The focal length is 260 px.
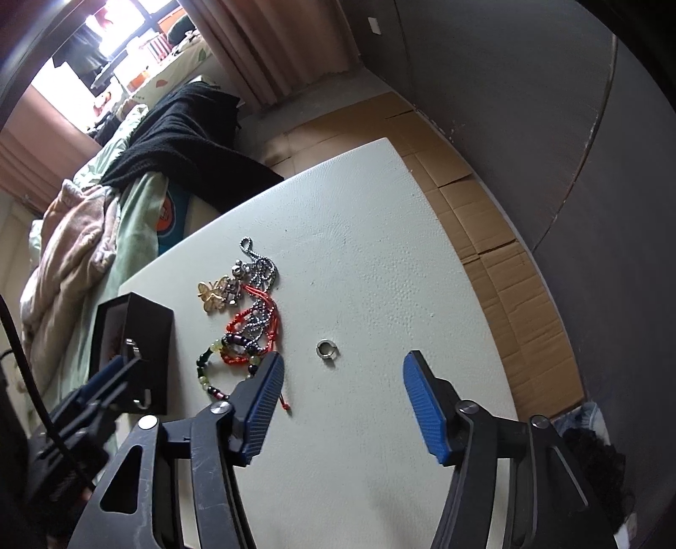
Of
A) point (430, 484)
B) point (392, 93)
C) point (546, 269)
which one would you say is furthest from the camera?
point (392, 93)

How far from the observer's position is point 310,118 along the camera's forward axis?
103.1cm

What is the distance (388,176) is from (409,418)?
183 millimetres

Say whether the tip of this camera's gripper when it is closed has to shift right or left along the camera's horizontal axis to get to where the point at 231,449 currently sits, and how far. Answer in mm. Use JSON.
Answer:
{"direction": "left", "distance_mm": 34}

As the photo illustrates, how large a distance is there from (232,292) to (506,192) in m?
0.674

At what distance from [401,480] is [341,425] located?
5.4 cm

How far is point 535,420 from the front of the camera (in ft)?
0.199

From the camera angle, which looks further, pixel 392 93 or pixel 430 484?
pixel 392 93

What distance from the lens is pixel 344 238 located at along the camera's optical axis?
19.6 centimetres

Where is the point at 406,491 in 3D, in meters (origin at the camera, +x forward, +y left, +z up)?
(0.120, -0.040, -0.123)

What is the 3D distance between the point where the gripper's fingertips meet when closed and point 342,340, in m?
0.041

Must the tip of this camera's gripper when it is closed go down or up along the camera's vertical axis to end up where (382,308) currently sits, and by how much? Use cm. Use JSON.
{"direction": "up", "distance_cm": 2.5}

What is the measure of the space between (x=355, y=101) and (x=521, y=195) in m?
0.907

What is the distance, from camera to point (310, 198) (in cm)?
22.3

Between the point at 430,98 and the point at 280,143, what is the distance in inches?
26.62

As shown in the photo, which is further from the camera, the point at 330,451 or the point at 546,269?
the point at 546,269

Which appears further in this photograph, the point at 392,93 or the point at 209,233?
the point at 392,93

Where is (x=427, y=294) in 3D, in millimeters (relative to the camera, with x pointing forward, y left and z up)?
(160, -54, -2)

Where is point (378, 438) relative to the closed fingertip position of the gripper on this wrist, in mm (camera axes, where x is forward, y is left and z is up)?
(10, -21, -54)

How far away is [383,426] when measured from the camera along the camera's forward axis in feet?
0.463

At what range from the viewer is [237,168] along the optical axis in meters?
0.712

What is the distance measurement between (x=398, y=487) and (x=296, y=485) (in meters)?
0.070

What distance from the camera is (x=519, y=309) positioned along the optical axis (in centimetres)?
50.7

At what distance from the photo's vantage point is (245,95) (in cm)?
104.5

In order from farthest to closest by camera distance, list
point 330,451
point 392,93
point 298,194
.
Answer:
point 392,93, point 298,194, point 330,451

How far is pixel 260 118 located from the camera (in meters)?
1.185

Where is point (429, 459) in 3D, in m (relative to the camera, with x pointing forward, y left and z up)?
(0.124, -0.052, -0.100)
